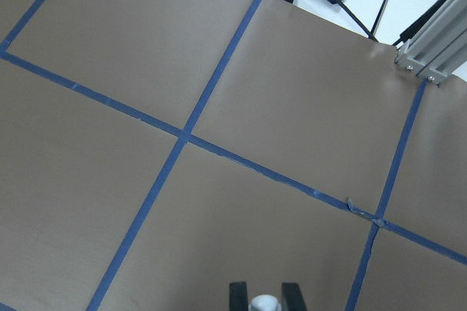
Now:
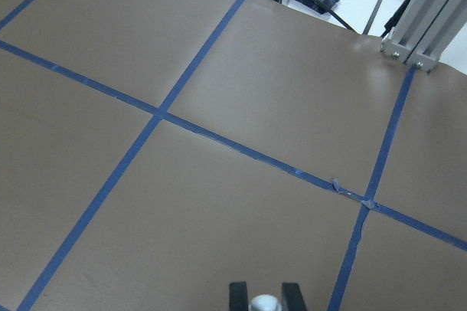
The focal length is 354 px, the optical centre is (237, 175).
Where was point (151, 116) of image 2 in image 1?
[176, 138]
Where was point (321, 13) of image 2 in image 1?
[333, 7]
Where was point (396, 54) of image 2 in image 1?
[410, 67]
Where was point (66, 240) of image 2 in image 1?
[110, 267]
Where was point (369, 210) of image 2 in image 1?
[379, 228]
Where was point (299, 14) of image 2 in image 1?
[316, 20]
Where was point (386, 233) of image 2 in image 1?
[393, 249]
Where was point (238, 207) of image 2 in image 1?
[263, 229]
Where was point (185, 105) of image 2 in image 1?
[208, 126]
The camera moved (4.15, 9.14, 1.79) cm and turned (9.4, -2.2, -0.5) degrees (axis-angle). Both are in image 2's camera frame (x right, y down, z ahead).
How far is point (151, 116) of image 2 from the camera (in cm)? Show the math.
Same point in image 1: (176, 138)
Lens distortion: small
Without the rotation = (176, 138) rotated by (-9.4, 2.2, 0.5) degrees = (190, 196)
Shift in y = 196 - 116 = 80 px
Pixels from centre = 196 - 175 = 21 px
Depth = (focal length * move down - pixels from centre * move ahead) / shift = (354 * 9.14 - 21 * 1.79) / 80 = (3235.56 - 37.59) / 80 = 3197.97 / 80 = 40.0 cm
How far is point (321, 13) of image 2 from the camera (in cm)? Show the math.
Same point in image 1: (333, 7)
Lens distortion: small
Without the rotation = (333, 7) rotated by (-9.4, 2.2, 0.5) degrees = (343, 73)
Shift in y = 73 - 13 = 60 px
Pixels from centre = 73 - 175 = -102 px
Depth = (focal length * move down - pixels from centre * move ahead) / shift = (354 * 9.14 - (-102) * 1.79) / 60 = (3235.56 - (-182.58)) / 60 = 3418.14 / 60 = 57.0 cm
